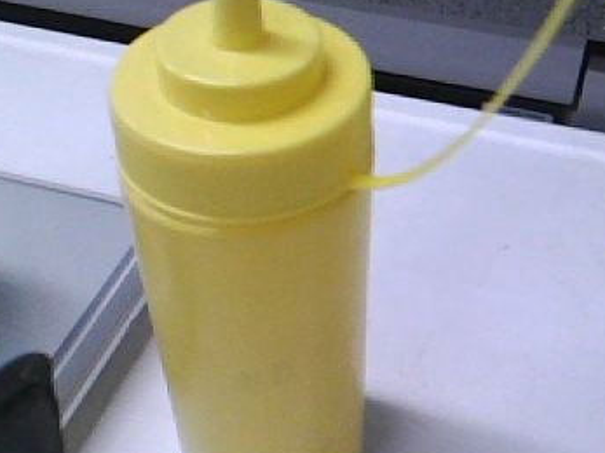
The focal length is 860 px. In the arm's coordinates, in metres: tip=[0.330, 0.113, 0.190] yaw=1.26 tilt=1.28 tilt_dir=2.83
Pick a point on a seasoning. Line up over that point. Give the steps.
Seasoning: pixel (244, 288)
Going straight down, the gripper lands: below the picture
Gap right in the picture ≈ -0.028 m
Gap up in the picture ≈ 0.068 m
Picture right, in the arm's axes = (cos(yaw), sin(yaw)) = (cos(1.26), sin(1.26)) = (0.306, 0.952)
Picture up, in the arm's axes = (-sin(yaw), cos(yaw)) = (-0.952, 0.306)
Move = gap right * picture right + gap up * picture up = -0.028 * (0.306, 0.952) + 0.068 * (-0.952, 0.306) = (-0.073, -0.006) m
New position = tip + move = (0.330, 0.113) + (-0.073, -0.006) = (0.257, 0.107) m
Length of the move = sqrt((-0.073)^2 + (-0.006)^2) = 0.073 m
Lined up to begin with (within 0.02 m)? 0.073 >= 0.02, so no
